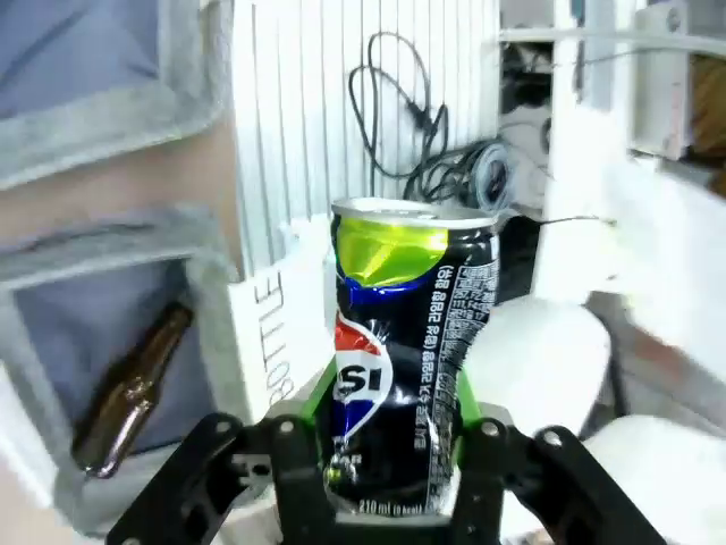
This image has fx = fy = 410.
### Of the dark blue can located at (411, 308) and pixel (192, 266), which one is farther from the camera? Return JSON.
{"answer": "pixel (192, 266)"}

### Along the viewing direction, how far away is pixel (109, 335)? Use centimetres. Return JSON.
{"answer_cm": 32.1}

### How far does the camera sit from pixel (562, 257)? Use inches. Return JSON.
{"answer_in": 28.2}

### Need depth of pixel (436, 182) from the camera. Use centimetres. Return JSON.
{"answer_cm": 59.7}

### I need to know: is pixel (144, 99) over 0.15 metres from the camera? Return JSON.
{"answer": true}

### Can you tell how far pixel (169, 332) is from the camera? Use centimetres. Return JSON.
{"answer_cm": 32.6}

